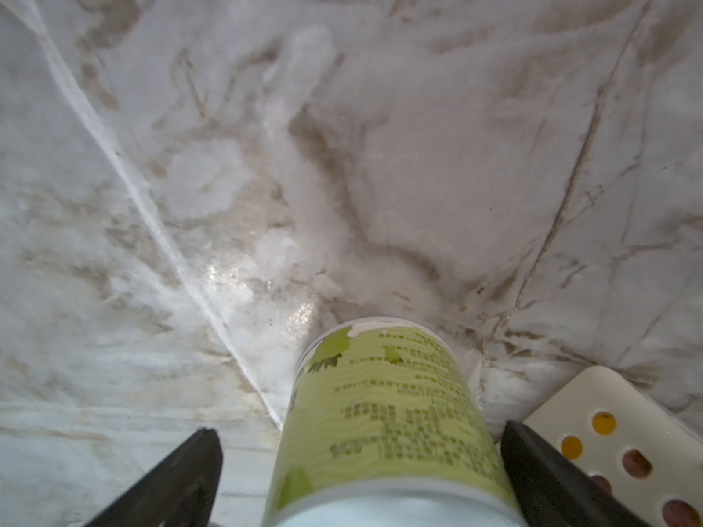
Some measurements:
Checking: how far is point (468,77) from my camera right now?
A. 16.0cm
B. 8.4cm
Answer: B.
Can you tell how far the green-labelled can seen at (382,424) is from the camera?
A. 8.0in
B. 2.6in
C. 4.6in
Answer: B.
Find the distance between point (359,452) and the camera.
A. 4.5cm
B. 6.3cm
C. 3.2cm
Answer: B.
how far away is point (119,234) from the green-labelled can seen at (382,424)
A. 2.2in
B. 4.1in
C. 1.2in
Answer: B.
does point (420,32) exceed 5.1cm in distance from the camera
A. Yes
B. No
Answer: A.
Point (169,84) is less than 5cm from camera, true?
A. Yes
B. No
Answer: B.
